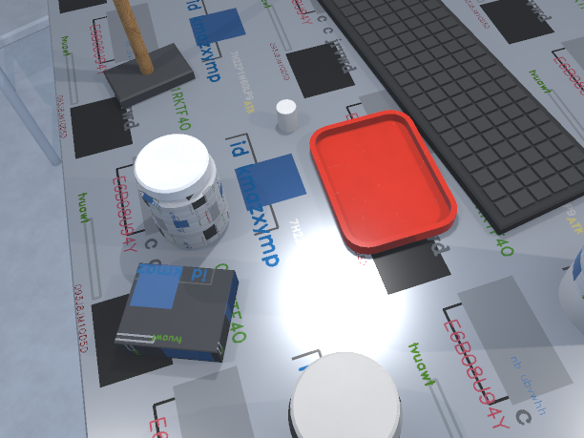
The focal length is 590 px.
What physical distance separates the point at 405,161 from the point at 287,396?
0.260 m

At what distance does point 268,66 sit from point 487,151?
10.80 inches

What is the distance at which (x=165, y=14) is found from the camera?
0.756 metres

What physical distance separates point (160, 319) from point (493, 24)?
520 millimetres

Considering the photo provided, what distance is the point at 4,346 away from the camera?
1.495 meters

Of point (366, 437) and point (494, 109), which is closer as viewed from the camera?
point (366, 437)

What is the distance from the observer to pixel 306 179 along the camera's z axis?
0.597 meters

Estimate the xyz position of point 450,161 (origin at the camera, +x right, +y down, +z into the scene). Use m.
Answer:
(0.158, -0.057, 0.577)

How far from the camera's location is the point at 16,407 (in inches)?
55.52

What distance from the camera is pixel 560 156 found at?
0.566 meters

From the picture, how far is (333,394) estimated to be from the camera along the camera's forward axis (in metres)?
0.372

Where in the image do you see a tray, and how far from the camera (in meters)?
(382, 181), 0.584 meters

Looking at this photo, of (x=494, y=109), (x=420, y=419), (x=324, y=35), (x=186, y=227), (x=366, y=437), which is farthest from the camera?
(x=324, y=35)

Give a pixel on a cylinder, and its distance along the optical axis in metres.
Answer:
(286, 115), 0.610 metres

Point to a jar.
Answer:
(345, 419)

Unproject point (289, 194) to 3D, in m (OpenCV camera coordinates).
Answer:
(-0.002, -0.025, 0.589)

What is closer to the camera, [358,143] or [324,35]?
[358,143]

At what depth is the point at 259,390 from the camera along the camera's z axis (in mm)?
487

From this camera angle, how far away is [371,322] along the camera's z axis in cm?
51.0

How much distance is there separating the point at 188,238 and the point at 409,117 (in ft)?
0.857
